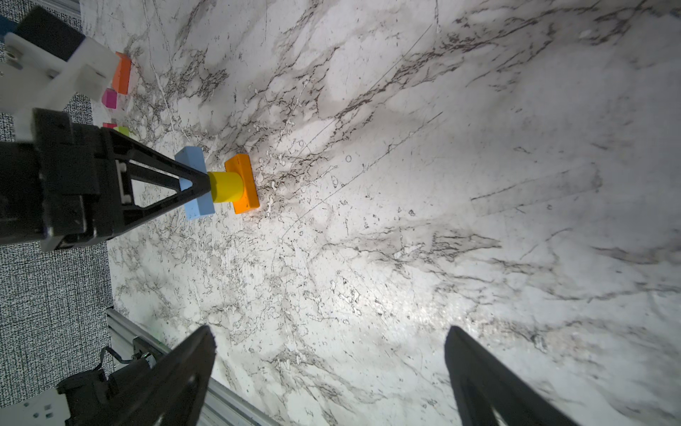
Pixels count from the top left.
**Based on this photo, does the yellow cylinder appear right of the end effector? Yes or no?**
no

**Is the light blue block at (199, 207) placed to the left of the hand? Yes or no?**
yes

